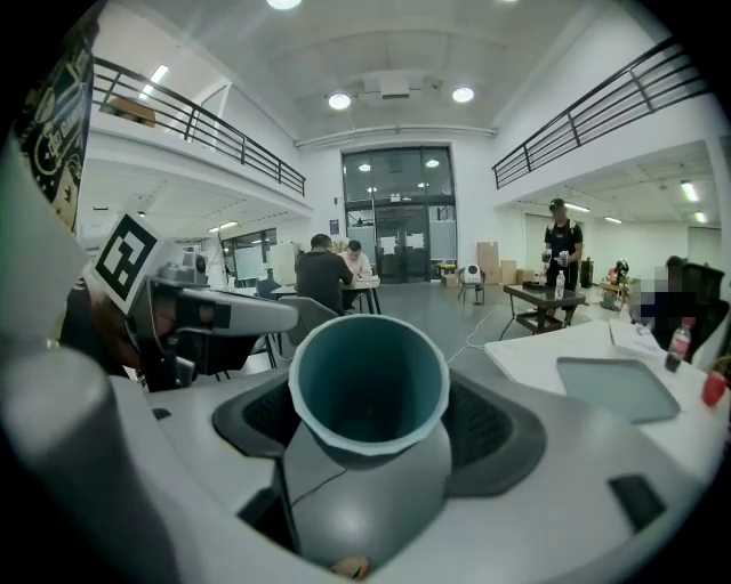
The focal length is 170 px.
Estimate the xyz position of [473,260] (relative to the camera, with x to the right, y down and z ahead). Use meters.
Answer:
(3.072, -0.807, 4.731)

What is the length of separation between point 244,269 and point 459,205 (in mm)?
7727

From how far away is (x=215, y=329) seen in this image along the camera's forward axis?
109mm

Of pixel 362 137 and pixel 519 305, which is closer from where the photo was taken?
pixel 519 305

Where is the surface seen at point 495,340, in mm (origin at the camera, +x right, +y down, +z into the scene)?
(1427, 616, 1696)

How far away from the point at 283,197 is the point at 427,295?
4184 millimetres

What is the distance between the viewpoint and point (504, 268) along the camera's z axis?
179.44 inches

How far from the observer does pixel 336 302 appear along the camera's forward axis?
126.3 centimetres

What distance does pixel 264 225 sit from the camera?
17.068 ft

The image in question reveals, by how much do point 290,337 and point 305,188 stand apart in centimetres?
541.7

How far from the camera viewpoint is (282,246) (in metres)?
4.925

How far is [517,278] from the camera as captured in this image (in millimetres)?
4524

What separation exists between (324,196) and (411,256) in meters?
3.326

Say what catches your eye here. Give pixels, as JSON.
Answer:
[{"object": "grey cup", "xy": [368, 394]}]

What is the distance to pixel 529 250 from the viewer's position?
434.7cm

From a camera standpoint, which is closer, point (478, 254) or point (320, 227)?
point (478, 254)

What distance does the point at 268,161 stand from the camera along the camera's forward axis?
3.021 meters

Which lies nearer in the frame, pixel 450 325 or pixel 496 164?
pixel 450 325
